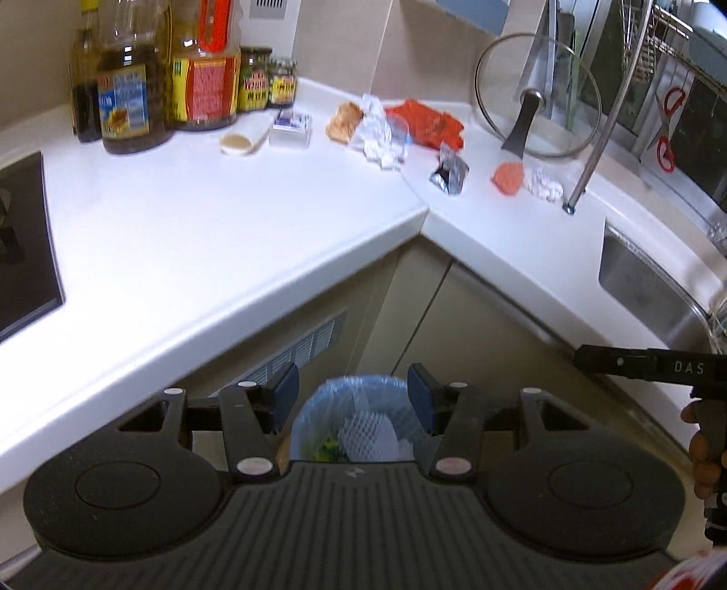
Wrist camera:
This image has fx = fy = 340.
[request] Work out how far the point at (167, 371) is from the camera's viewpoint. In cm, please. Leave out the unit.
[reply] 20.7
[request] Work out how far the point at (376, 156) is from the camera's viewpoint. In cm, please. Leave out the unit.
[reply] 44.5
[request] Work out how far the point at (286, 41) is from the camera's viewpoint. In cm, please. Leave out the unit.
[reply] 54.3
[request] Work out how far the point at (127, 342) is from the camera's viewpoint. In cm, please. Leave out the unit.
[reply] 19.0
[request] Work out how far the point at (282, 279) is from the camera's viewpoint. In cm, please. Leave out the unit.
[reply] 26.3
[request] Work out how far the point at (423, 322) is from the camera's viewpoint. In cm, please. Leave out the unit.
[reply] 50.9
